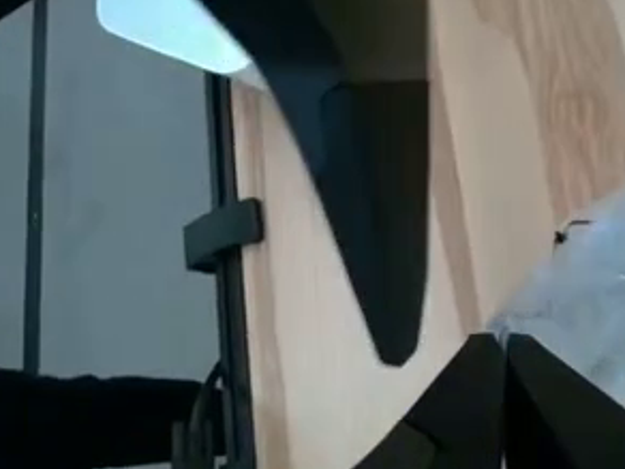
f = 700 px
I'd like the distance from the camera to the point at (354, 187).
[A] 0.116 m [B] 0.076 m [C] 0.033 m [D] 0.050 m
[A]
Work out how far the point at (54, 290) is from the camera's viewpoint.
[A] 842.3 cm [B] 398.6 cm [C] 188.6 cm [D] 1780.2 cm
[C]
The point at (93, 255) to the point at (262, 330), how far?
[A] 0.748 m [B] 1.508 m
[B]
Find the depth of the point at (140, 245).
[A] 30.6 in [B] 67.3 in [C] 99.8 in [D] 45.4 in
[B]
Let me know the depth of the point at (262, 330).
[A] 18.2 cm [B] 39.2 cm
[B]
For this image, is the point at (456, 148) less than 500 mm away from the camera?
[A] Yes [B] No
[A]
